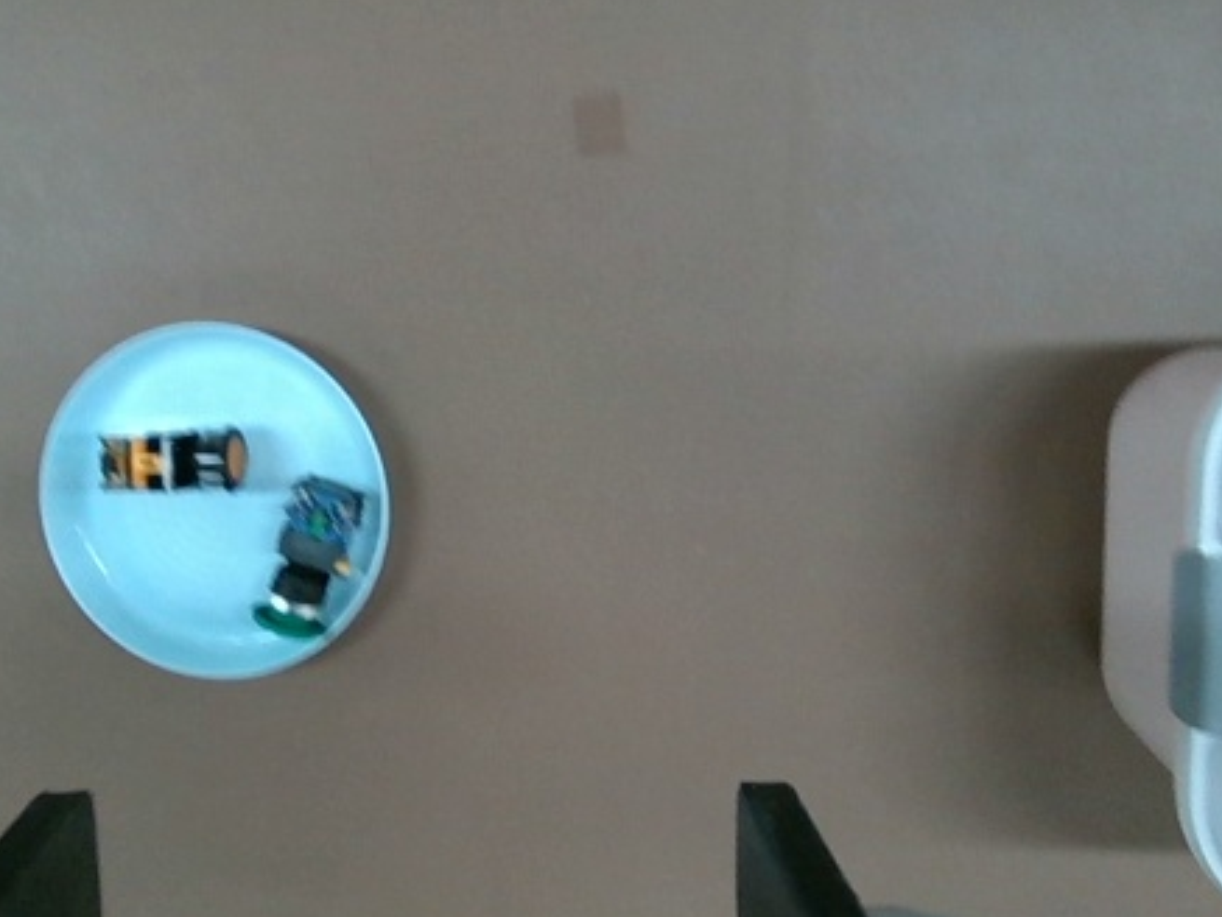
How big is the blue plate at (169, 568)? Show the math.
Real size ≈ 18.9 cm
Edges: (85, 373), (342, 630)
Apparent size = √((342 − 85)² + (630 − 373)²) = 363 px
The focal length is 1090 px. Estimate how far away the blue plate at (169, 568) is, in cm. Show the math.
Distance = focal length × real size ÷ apparent size = 1090 × 18.9 ÷ 363 = 56.8 cm
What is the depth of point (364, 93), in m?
0.55
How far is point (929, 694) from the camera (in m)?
0.55
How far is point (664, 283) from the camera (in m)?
0.54
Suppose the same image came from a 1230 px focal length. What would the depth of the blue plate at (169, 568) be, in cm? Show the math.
Distance = focal length × real size ÷ apparent size = 1230 × 18.9 ÷ 363 = 64.0 cm
